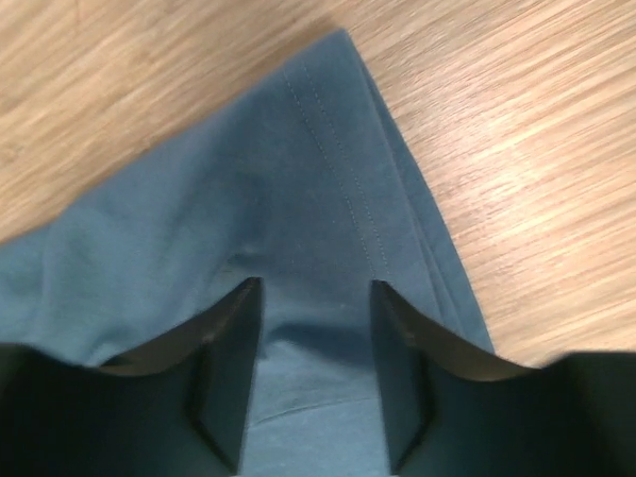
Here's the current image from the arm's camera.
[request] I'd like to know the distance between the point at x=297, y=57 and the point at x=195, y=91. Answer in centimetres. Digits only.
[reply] 4.4
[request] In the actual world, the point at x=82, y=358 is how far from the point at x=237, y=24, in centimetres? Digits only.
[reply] 16.9
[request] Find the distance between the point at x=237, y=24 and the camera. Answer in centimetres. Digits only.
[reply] 14.3
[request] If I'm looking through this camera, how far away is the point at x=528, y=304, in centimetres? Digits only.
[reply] 17.2
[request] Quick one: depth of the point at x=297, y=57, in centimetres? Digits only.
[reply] 13.2
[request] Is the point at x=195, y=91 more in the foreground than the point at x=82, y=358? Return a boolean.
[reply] True
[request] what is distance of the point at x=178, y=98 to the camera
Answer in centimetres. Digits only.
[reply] 15.4
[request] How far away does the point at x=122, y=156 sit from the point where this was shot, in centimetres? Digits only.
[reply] 16.4
